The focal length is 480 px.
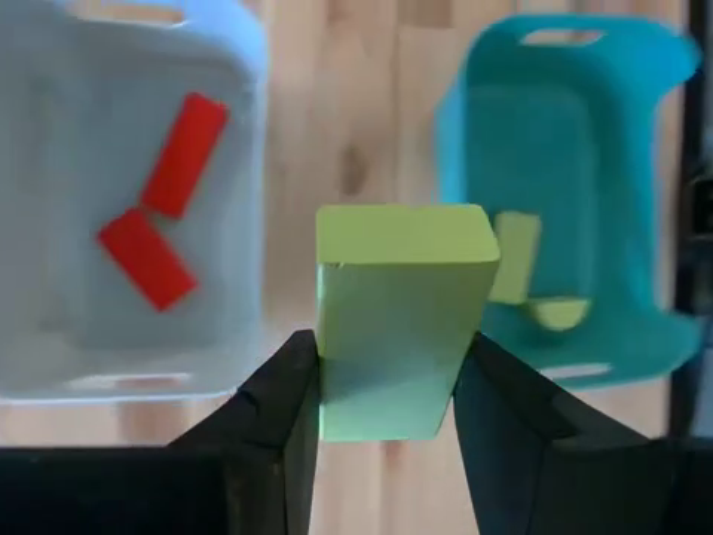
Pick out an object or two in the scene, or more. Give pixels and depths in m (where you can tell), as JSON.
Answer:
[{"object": "teal bin", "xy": [577, 223], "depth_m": 0.353}, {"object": "clear-grey bin", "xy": [101, 223]}, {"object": "yellow-green block", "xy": [400, 321], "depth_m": 0.086}]

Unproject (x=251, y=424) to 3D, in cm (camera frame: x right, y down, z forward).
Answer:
(-1.4, 2.1, 6.5)

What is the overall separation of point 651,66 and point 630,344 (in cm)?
17.1

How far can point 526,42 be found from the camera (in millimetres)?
287

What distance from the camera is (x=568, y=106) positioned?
13.62 inches

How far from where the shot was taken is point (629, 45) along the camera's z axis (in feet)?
0.935

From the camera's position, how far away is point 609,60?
0.989 ft

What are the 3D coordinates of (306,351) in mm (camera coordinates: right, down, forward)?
(-10, 16, 94)

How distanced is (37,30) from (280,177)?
0.150 m

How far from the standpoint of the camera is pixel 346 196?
12.70 inches

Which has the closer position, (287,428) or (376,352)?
(287,428)

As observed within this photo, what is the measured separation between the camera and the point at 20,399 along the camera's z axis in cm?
21.8

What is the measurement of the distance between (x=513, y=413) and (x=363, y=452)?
28.7 centimetres

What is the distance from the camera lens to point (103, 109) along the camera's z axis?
0.289 metres

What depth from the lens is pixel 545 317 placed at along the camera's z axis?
0.328 meters

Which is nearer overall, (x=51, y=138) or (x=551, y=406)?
(x=551, y=406)

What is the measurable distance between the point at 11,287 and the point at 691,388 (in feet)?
1.563

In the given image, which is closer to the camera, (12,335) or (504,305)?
(12,335)
